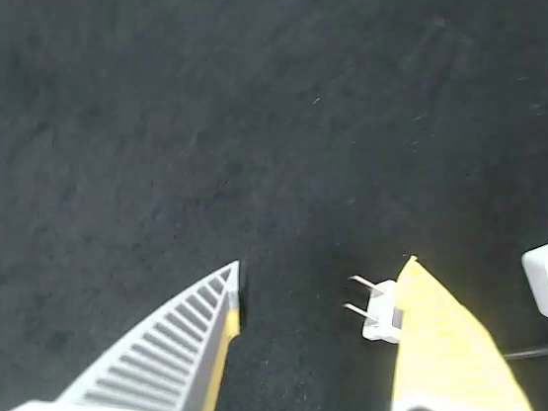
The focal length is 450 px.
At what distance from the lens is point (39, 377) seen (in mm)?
183

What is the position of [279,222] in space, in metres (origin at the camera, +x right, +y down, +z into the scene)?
(0.002, 0.007, 0.188)

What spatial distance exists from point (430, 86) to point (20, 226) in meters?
0.18

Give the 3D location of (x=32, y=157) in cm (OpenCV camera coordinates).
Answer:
(-9.8, -1.9, 18.1)

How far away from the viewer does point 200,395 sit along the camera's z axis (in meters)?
0.09

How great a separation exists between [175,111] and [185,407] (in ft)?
0.43

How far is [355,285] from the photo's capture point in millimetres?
190

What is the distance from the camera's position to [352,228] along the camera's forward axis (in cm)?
19.0

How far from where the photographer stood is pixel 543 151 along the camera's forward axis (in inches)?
7.65

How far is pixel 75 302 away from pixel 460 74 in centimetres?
18.6

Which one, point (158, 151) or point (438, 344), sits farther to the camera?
point (158, 151)

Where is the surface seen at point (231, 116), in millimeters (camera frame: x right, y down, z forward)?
(-18, -37, 186)

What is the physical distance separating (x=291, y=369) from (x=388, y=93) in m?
0.12

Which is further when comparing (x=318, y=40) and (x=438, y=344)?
(x=318, y=40)

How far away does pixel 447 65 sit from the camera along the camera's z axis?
7.52 inches

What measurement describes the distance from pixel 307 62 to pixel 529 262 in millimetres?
125

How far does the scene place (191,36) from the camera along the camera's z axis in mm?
185

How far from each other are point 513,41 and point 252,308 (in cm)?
15.8

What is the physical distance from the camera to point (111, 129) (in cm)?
18.3

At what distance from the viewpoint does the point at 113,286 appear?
184 millimetres

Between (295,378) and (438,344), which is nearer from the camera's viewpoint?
(438,344)
